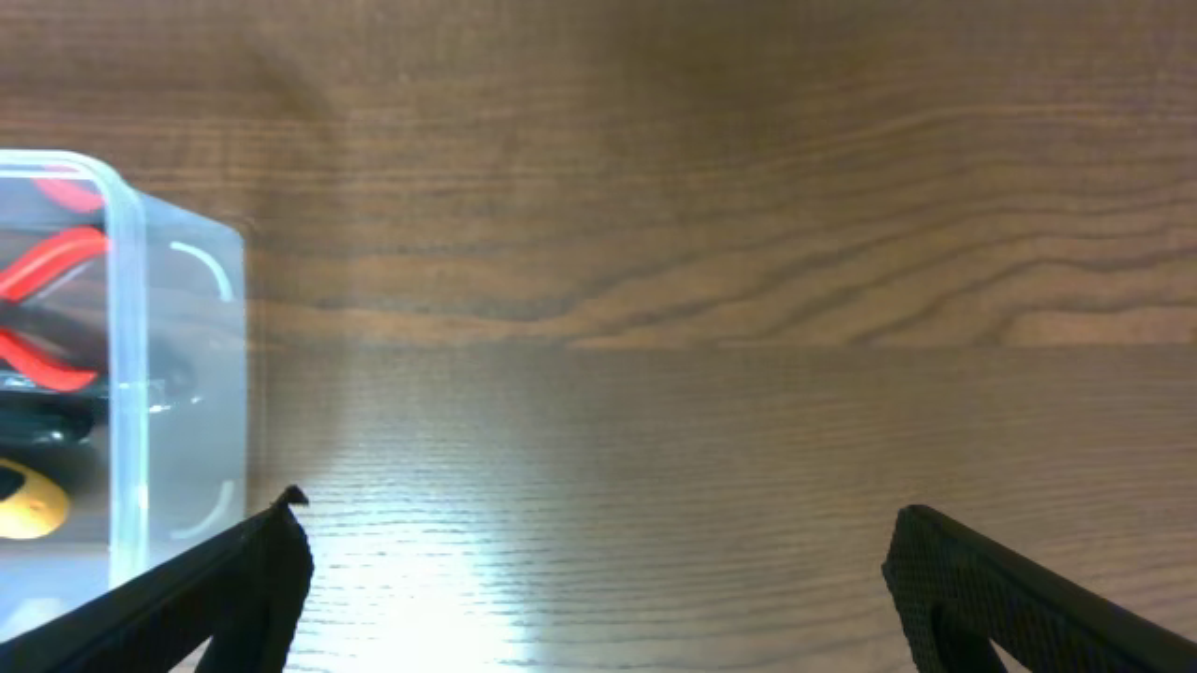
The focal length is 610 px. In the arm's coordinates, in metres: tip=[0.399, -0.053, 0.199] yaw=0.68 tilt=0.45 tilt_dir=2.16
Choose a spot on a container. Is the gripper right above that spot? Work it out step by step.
Container: at (146, 464)
Going straight down, the gripper lands at: (578, 411)
Gap right in the image ~ -0.150 m
Gap up in the image ~ -0.009 m
Image right, in the arm's axes = (cos(yaw), sin(yaw)) = (cos(0.68), sin(0.68)) = (0.778, 0.629)
Image up, in the arm's axes = (-sin(yaw), cos(yaw)) = (-0.629, 0.778)
Move = gap right * image right + gap up * image up = -0.150 * (0.778, 0.629) + (-0.009) * (-0.629, 0.778) = (-0.111, -0.101) m
New position = tip + move = (0.399, -0.053) + (-0.111, -0.101) = (0.288, -0.154) m
Distance to move = sqrt((-0.111)**2 + (-0.101)**2) = 0.150 m
Lined up (within 0.02 m)? 0.150 >= 0.02, so no
